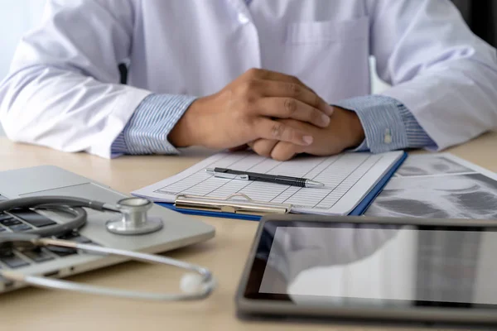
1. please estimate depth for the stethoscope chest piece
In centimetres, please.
69.2 centimetres
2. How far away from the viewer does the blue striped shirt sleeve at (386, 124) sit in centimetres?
110.1 centimetres
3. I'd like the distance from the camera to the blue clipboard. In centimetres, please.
79.2 centimetres
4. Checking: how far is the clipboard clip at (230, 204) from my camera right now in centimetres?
79.6 centimetres
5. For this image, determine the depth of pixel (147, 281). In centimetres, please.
65.6 centimetres
